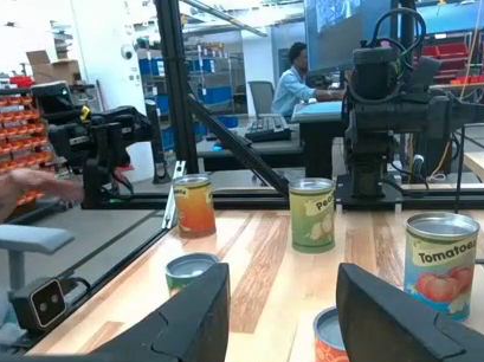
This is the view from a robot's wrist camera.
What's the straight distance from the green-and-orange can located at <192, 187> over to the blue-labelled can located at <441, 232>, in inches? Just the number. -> 16
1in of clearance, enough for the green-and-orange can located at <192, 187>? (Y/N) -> N.
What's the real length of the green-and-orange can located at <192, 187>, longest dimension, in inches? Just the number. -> 4
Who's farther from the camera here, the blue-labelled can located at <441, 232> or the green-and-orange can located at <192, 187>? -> green-and-orange can
